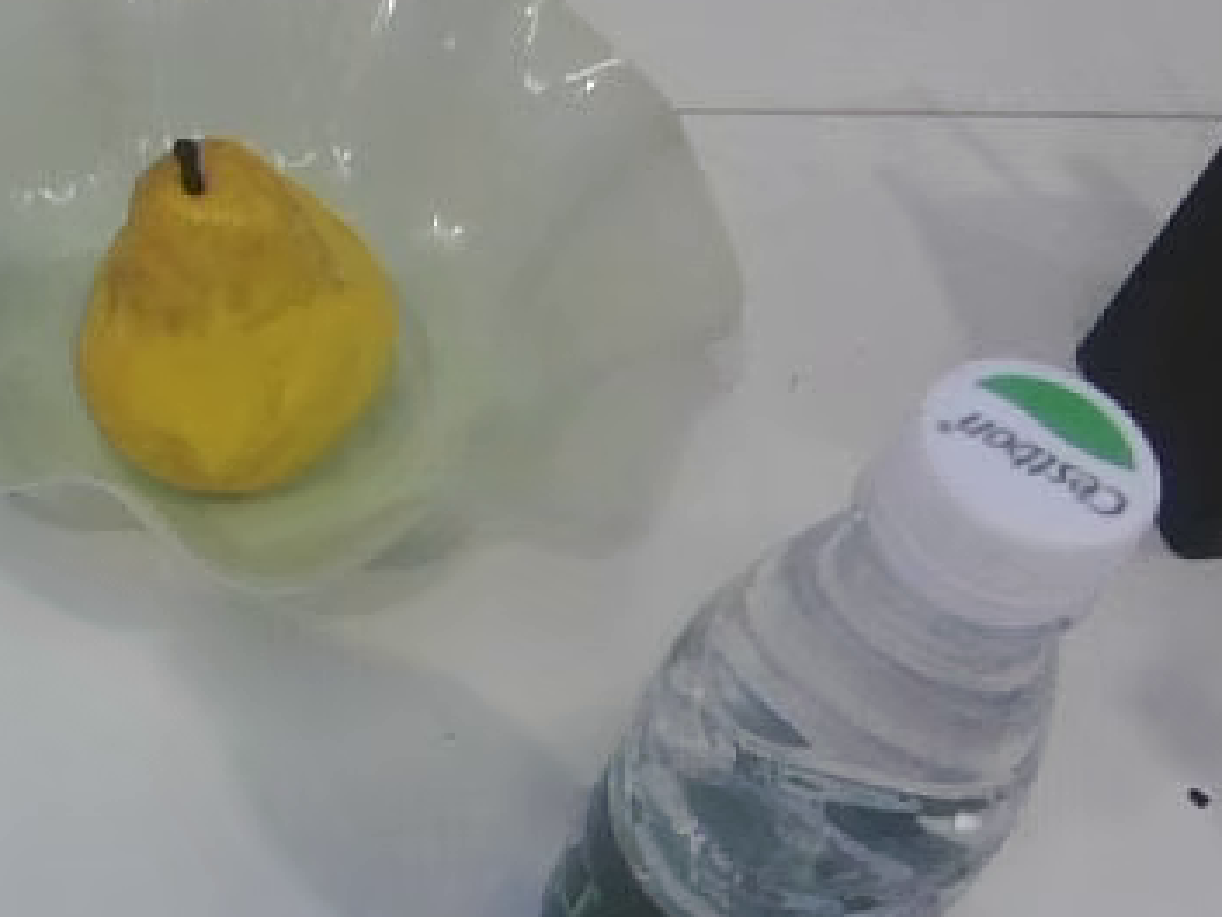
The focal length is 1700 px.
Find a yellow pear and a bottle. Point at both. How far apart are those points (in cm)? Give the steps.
Yellow pear: at (244, 317), depth ≈ 35.8 cm
Bottle: at (824, 769), depth ≈ 24.2 cm
Gap in the image plane ≈ 12.6 cm
Depth gap = 35.8 − 24.2 = 11.6 cm
Straight-line distance = √(gap in the image plane² + depth gap²) = √(12.6² + 11.6²) = 17.1 cm
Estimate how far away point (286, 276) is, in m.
0.358
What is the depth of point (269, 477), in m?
0.384
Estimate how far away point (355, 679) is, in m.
0.388
